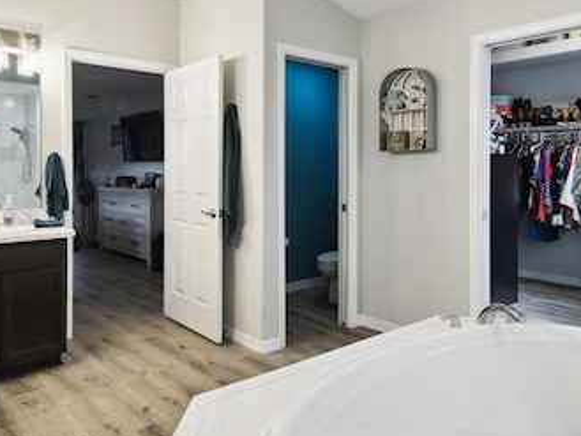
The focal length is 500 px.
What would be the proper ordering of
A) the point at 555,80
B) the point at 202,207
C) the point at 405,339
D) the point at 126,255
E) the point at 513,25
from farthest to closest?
the point at 126,255, the point at 555,80, the point at 202,207, the point at 513,25, the point at 405,339

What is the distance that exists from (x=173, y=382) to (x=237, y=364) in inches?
16.9

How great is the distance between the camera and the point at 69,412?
2.55m

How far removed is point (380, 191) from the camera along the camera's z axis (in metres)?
3.78

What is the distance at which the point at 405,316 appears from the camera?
370cm

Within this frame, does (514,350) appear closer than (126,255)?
Yes

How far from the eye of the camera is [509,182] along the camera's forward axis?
4206 millimetres

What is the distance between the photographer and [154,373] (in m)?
3.02

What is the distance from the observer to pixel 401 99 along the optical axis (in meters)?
3.50

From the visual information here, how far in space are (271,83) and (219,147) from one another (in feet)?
1.81

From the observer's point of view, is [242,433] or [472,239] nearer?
[242,433]

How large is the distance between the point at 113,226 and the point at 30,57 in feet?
12.6

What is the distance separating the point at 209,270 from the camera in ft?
11.6

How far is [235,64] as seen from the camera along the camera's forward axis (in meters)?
3.41

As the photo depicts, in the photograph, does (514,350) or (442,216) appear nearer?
(514,350)

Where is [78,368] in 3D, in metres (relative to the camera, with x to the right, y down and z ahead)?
(-1.30, 0.90, 3.06)

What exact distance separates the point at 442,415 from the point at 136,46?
324 cm

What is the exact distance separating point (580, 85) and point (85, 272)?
18.4ft

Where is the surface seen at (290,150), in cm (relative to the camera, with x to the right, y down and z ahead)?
(-1, -66, 482)

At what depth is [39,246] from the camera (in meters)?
2.90

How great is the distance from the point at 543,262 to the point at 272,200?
360cm

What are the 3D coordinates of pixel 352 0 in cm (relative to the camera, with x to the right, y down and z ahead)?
(44, -158, 353)

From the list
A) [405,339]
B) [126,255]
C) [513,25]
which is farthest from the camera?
[126,255]
